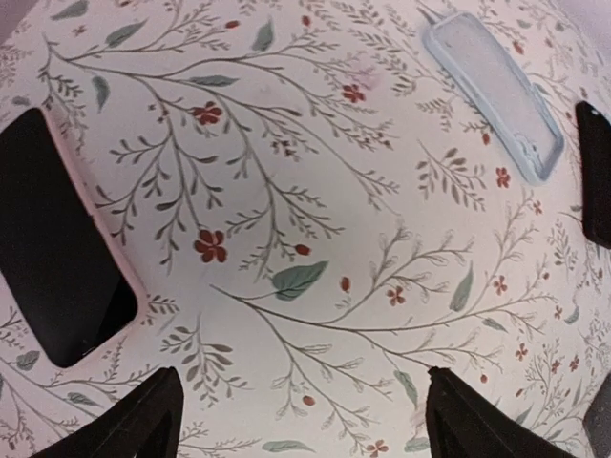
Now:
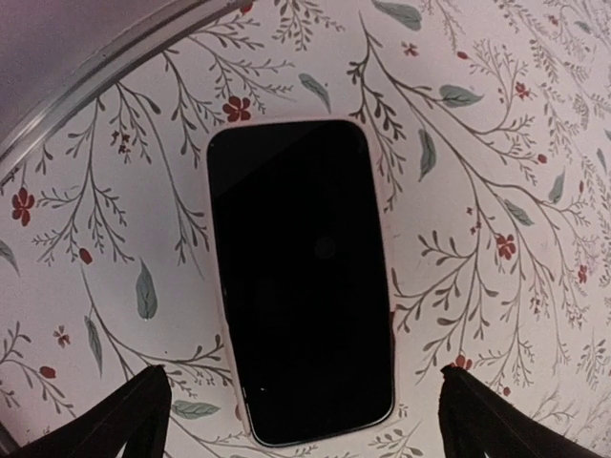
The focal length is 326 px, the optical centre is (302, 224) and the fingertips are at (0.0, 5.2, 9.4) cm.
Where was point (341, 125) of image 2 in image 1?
[29, 115]
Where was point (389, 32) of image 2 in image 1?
[64, 30]
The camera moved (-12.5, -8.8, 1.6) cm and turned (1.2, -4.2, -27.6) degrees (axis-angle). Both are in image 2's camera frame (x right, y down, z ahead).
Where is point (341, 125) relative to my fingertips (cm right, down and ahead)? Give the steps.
Match in image 1: (29, 115)
Lens distortion: too large to triangulate
Depth ≈ 13.8 cm
Right of the camera ≈ 1.7 cm
Down from the camera ≈ -4.4 cm
Offset = (right, down, depth) - fingertips = (1.7, -4.4, 13.8) - (0.0, 5.2, 9.4) = (1.7, -9.6, 4.4) cm
Between the fingers? no
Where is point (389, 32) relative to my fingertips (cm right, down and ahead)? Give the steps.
Match in image 1: (64, 30)
Lens distortion: too large to triangulate
Depth ≈ 15.8 cm
Right of the camera ≈ 4.9 cm
Down from the camera ≈ -10.8 cm
Offset = (right, down, depth) - fingertips = (4.9, -10.8, 15.8) - (0.0, 5.2, 9.4) = (4.9, -16.0, 6.4) cm
Between the fingers? no
